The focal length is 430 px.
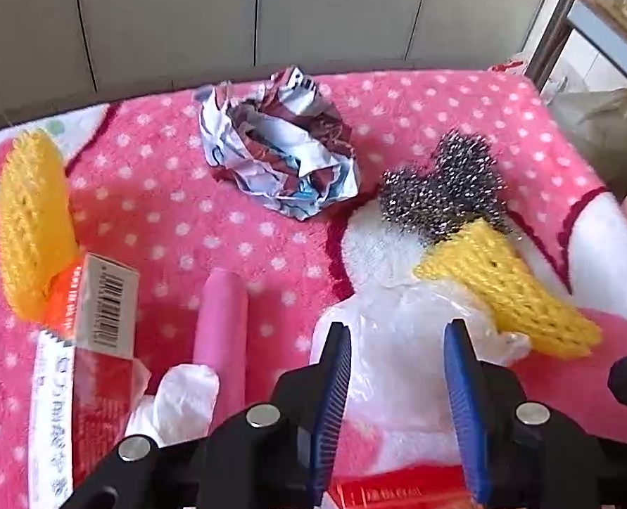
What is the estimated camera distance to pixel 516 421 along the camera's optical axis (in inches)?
2.87

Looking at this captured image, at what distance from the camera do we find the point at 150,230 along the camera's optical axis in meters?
0.20

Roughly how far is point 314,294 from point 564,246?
14.5cm

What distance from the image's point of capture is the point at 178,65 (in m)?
0.91

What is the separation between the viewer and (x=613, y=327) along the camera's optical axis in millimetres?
189

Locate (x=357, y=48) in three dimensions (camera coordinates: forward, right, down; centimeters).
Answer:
(98.6, 9.3, -51.0)

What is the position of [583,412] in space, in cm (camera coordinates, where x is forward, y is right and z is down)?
(16.4, 12.2, 7.7)

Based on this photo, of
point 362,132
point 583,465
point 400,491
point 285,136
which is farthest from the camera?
point 362,132

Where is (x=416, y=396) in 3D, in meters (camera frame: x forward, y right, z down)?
(0.137, 0.033, 0.048)

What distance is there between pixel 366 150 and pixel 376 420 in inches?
6.10

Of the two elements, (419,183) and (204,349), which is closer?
(204,349)

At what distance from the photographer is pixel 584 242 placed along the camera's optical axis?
0.707 ft

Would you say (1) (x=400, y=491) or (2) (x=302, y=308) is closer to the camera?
(1) (x=400, y=491)

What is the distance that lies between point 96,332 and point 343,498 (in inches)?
3.81

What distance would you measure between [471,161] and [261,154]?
0.333ft

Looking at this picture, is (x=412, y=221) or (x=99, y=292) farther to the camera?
(x=412, y=221)

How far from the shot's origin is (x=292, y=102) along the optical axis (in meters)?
0.19

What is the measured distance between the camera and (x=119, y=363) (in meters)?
0.14

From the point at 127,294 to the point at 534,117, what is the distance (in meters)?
0.27

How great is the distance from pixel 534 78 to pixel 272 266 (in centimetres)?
57.6

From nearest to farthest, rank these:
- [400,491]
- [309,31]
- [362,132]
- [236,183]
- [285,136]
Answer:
[400,491], [285,136], [236,183], [362,132], [309,31]

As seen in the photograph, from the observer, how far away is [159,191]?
0.22m

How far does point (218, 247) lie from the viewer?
0.20 m
